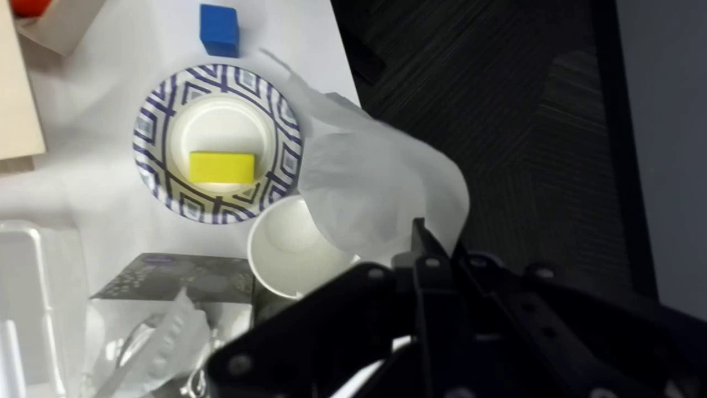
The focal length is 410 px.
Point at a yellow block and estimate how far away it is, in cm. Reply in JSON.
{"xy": [222, 168], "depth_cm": 40.1}
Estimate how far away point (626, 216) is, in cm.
150.4
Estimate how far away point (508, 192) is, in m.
1.399
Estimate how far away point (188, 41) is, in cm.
40.1
